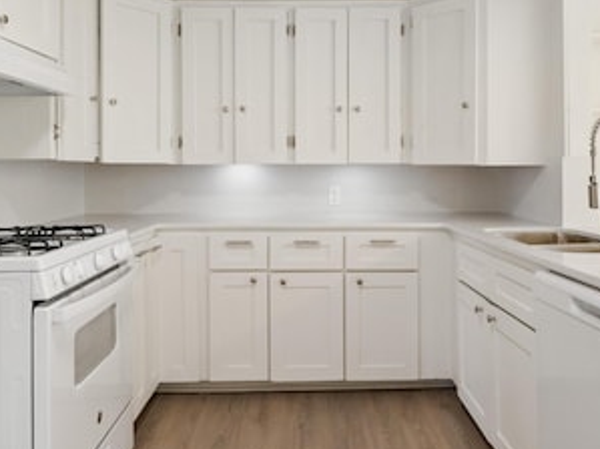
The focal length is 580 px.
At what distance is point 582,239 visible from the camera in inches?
105

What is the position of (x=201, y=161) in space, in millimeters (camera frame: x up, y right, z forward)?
(400, -600, 3557)

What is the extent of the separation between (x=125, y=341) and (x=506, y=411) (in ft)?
5.24

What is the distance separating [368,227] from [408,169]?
82cm

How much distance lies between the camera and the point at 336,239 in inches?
130

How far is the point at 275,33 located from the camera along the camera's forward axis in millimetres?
3452

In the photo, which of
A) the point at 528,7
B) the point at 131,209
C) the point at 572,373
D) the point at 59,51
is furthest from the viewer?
the point at 131,209

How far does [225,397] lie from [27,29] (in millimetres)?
2143

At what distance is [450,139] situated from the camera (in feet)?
10.9

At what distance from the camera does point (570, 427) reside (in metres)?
1.77

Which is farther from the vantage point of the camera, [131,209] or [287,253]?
[131,209]

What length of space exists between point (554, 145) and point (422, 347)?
1.34m

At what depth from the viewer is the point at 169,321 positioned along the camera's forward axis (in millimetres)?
3314

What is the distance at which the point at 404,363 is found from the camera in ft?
11.0

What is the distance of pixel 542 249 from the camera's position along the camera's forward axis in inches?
86.6

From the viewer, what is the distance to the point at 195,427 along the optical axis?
295 cm

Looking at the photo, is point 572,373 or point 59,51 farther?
point 59,51

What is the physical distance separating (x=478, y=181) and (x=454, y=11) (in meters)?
1.19

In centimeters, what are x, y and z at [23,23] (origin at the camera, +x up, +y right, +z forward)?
(82, -111, 228)

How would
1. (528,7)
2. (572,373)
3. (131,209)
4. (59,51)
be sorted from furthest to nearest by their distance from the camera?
(131,209) → (528,7) → (59,51) → (572,373)

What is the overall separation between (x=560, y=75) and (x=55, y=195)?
9.51ft

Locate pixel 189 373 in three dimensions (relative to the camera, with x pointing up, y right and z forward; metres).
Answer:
(-0.81, -0.61, 3.34)

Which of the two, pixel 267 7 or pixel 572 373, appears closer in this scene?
pixel 572 373
